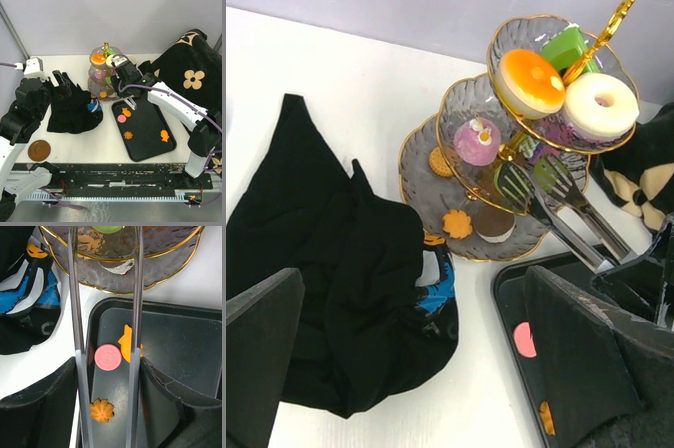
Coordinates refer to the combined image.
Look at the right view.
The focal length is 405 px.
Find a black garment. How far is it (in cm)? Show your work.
Location: (324, 251)
Endpoints: (242, 197), (424, 383)
Span in the image = √((424 − 242)² + (383 − 197)²) = 260 px
Physical span ≈ 30.3 cm
Depth = focal length × physical span / span in the image = 405 × 30.3 / 260 = 47.2 cm
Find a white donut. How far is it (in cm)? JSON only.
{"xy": [600, 106], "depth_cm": 36.2}
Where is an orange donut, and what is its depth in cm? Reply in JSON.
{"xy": [532, 81], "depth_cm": 34.9}
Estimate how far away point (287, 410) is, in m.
0.431
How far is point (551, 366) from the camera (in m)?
0.119
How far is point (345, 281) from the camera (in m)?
0.425
